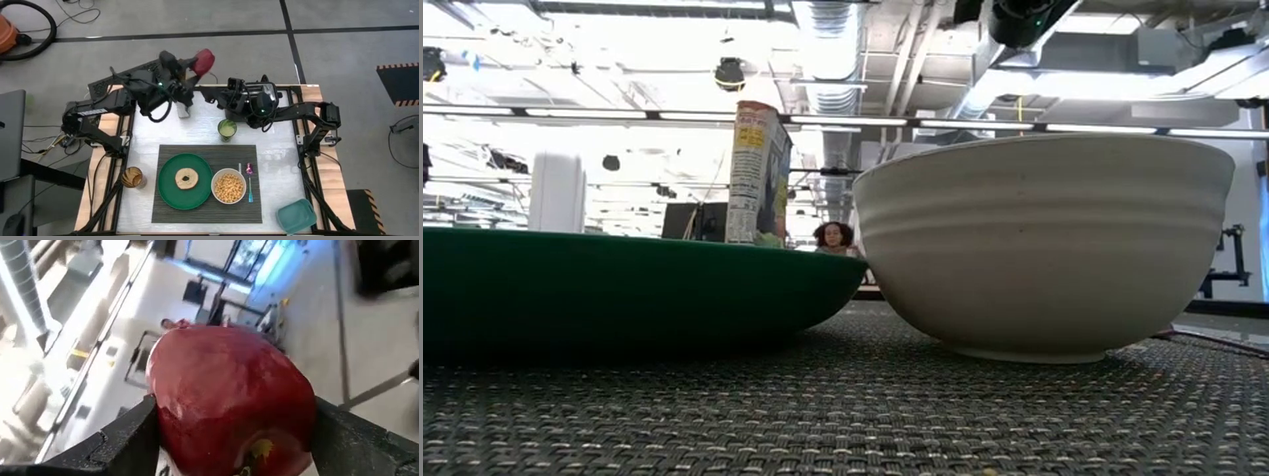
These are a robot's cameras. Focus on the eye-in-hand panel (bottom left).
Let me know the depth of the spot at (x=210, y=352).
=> ~0.10 m.
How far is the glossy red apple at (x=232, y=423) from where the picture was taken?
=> ~0.08 m.
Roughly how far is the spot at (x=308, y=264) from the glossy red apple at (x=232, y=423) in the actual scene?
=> ~3.82 m.
